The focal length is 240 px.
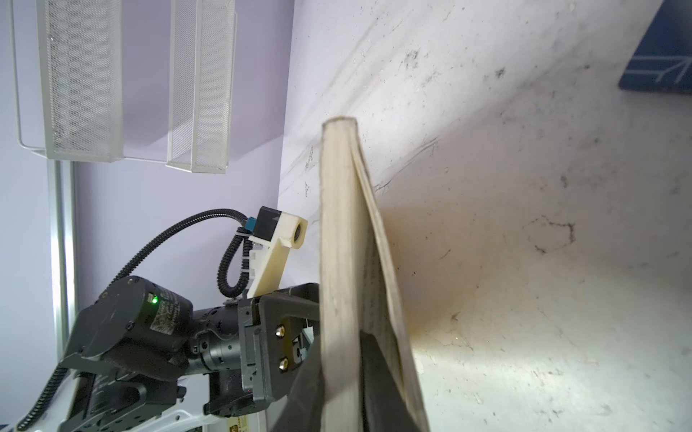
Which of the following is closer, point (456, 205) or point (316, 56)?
point (456, 205)

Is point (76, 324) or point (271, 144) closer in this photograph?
point (76, 324)

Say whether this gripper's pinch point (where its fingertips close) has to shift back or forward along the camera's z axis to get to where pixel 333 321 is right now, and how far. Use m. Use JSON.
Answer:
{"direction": "back", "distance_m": 0.019}

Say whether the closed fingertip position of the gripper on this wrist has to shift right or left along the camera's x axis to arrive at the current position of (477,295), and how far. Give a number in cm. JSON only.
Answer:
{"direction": "right", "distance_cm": 10.2}

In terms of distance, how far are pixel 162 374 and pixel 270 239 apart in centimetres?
12.9

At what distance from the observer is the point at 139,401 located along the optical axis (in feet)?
0.696

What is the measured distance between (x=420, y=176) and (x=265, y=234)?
0.530ft

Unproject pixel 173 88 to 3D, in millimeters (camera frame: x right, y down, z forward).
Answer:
(-335, -226, 484)

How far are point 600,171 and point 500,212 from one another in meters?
0.053

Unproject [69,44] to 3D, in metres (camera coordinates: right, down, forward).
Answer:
(-0.410, -0.233, 0.365)

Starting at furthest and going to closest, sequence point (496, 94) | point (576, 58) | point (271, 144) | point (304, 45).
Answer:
point (271, 144)
point (304, 45)
point (496, 94)
point (576, 58)

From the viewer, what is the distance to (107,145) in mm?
419

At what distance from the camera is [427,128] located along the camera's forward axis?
225 mm

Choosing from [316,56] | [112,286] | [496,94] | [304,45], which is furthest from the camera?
[304,45]

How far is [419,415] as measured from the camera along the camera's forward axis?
0.255 feet

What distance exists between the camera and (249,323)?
7.53 inches

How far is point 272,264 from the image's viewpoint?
0.802 ft

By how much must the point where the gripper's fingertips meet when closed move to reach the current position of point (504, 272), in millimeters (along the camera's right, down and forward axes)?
(112, -10, 71)

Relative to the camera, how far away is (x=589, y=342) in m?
0.129

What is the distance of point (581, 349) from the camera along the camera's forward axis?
0.132 metres

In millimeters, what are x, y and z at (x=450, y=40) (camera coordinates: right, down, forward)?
(93, -135, 207)

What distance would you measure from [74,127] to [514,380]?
622mm

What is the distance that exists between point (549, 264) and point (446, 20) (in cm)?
19.9

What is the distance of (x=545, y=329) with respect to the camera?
5.75 inches

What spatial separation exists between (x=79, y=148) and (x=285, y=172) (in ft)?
1.117

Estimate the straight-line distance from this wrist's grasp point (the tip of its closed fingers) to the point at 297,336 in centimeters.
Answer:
11.4

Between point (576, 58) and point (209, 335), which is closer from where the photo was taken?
point (576, 58)
